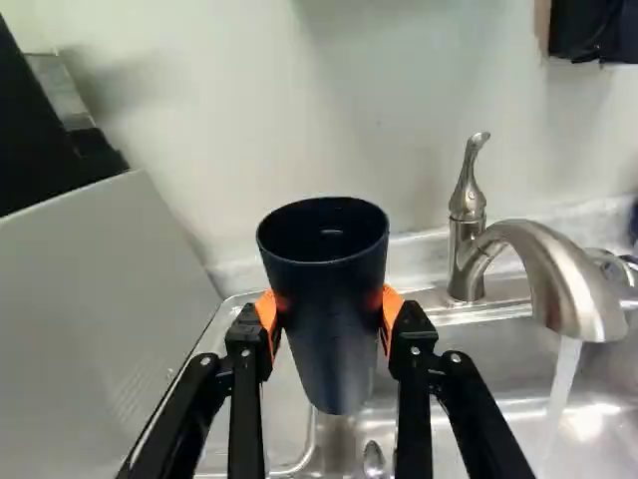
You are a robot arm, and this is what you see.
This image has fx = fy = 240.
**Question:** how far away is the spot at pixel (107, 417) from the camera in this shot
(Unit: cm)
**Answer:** approx. 27.8 cm

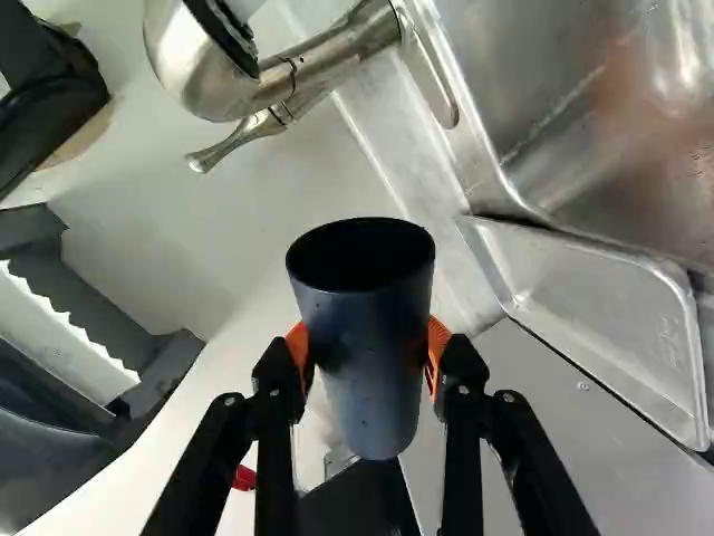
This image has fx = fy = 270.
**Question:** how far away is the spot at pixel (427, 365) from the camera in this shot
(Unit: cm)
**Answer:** approx. 16.3 cm

